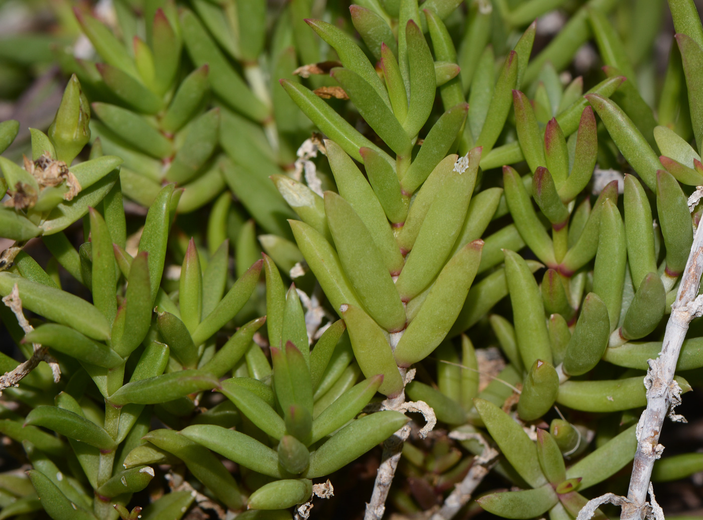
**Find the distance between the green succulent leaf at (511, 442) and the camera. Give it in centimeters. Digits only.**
15.4

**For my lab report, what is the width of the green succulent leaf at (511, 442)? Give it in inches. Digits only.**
0.2

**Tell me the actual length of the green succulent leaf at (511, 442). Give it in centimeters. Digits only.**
2.2

